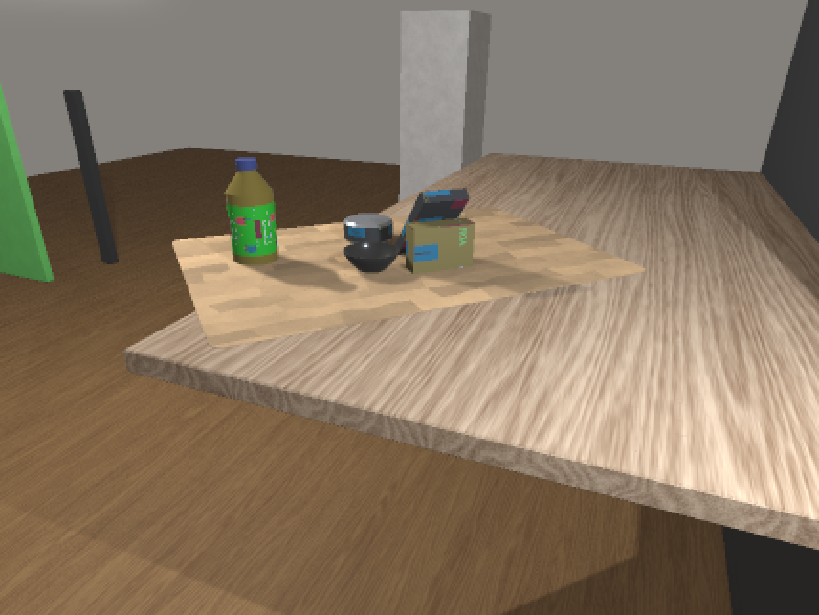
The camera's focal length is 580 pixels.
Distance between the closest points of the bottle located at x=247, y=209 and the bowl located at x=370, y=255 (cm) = 11.1
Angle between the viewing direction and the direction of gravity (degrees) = 67
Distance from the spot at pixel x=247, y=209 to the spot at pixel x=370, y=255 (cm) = 19.2
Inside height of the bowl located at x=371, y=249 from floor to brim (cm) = 2.7
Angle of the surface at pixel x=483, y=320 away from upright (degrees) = 90
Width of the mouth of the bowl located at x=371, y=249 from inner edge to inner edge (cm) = 8.0
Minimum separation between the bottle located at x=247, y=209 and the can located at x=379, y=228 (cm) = 12.9
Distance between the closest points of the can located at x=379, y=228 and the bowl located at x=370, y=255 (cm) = 7.3
